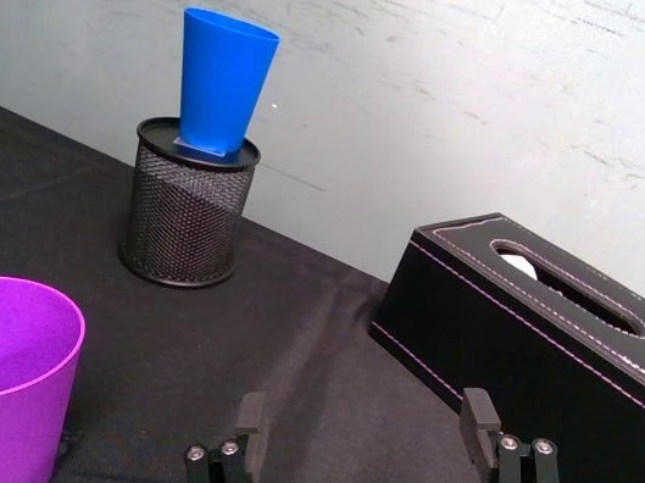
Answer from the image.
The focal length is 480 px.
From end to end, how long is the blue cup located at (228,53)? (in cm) Around 9.5cm long.
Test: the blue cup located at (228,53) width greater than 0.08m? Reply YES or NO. NO
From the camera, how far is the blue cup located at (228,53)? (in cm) Around 29.4cm.
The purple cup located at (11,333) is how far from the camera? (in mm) 191mm.
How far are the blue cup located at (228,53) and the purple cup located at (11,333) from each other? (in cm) My estimate is 19.7cm.
